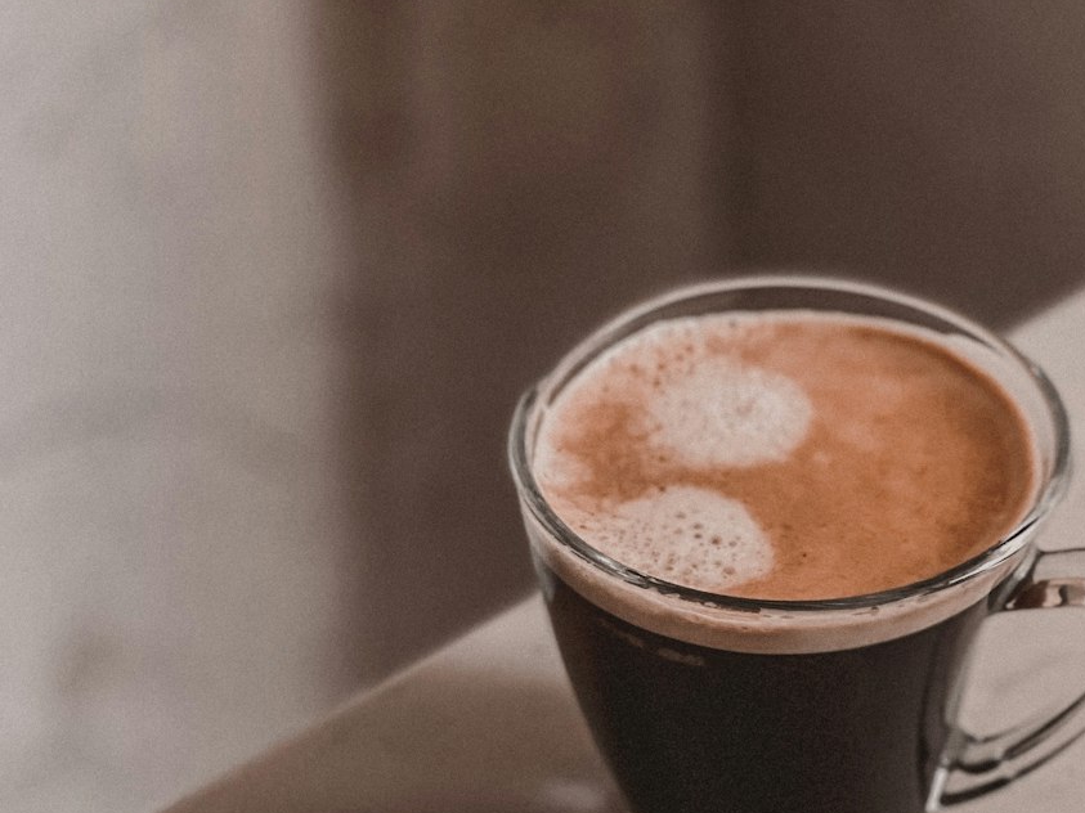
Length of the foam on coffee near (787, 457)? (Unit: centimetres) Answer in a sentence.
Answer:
The overall length of the foam on coffee near (787, 457) works out to 8.0 centimetres.
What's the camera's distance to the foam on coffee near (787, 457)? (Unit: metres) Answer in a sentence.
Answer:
The range from the camera to the foam on coffee near (787, 457) is 0.501 metres.
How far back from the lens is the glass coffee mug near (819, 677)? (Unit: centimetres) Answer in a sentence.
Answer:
The glass coffee mug near (819, 677) appears at a camera distance of 46.4 centimetres.
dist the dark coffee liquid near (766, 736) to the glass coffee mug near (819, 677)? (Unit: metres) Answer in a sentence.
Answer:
The vector from the dark coffee liquid near (766, 736) to the glass coffee mug near (819, 677) has a length of 0.015 metres.
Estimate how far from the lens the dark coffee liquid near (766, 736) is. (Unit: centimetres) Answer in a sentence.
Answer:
Along the camera's viewing axis, the dark coffee liquid near (766, 736) is 47.2 centimetres out.
